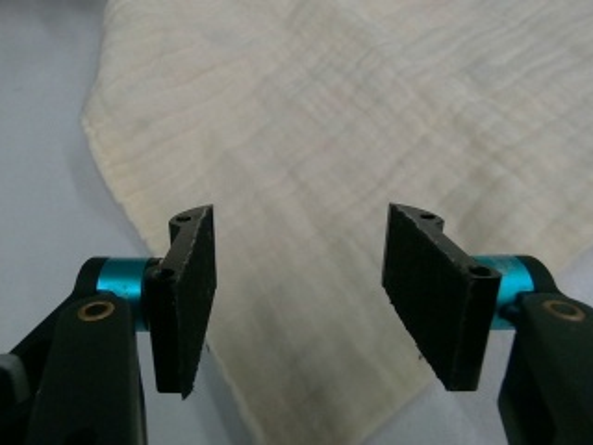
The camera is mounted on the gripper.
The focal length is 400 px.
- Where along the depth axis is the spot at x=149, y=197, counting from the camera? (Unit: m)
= 0.154
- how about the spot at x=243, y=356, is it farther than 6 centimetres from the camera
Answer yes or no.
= yes
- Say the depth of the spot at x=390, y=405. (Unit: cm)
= 11.5
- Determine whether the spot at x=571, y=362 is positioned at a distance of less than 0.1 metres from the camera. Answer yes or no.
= yes
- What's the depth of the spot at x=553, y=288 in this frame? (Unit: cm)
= 7.8
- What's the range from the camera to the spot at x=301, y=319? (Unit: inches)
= 5.0
